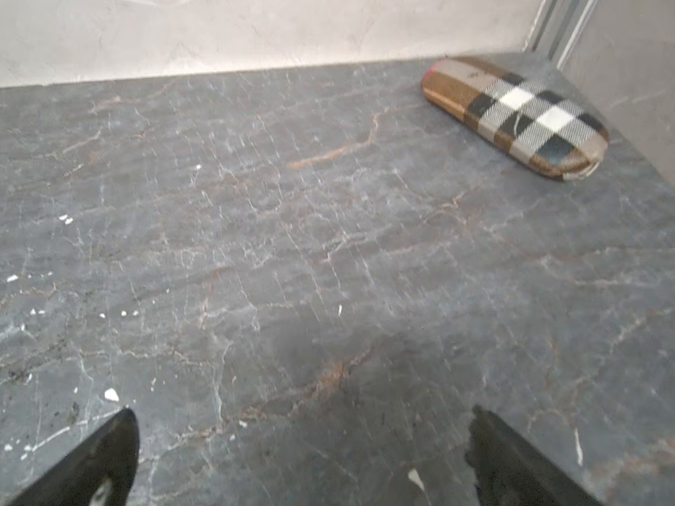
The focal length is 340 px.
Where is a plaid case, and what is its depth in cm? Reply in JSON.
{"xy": [517, 115], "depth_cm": 26.2}
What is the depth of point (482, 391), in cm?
17.4
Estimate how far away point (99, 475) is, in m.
0.08
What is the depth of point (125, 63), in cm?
40.5
